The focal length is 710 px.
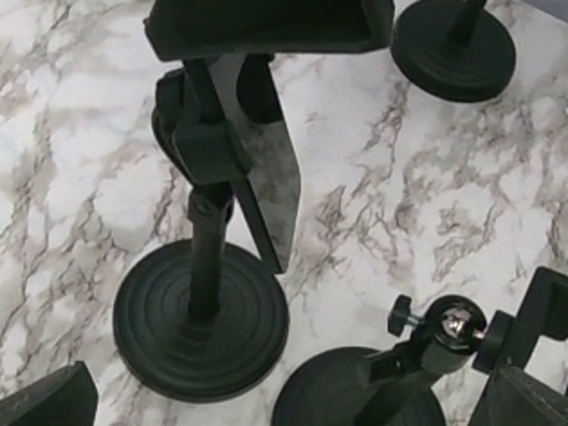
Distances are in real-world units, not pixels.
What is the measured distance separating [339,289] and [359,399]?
0.288ft

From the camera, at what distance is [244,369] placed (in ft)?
1.42

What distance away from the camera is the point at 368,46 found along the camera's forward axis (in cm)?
19.7

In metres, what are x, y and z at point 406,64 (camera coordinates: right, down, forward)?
(0.104, -0.124, 0.608)

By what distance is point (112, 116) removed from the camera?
54.4 cm

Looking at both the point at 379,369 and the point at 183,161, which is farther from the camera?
the point at 379,369

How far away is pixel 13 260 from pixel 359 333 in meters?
0.23

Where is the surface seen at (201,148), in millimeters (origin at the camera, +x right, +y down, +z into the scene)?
(-31, -23, 272)

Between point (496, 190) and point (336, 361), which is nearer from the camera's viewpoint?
point (336, 361)

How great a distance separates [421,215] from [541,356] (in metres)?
0.14

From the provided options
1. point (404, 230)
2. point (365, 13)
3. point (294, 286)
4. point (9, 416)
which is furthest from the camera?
point (404, 230)

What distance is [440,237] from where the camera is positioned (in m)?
0.53

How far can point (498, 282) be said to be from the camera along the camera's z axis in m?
0.51

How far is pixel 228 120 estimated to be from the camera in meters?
0.27

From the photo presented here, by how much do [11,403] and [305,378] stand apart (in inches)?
13.04

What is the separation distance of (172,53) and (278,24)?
0.127 ft

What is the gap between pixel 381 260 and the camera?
50.7 cm

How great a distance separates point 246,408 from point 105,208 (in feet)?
0.56

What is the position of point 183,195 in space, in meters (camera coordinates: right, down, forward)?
(-0.071, -0.011, 0.514)

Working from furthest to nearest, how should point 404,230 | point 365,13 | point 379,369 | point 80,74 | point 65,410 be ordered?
point 80,74 → point 404,230 → point 379,369 → point 365,13 → point 65,410

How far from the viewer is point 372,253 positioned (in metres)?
0.51

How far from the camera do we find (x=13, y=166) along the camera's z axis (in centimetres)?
50.8

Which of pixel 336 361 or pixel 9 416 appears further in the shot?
pixel 336 361
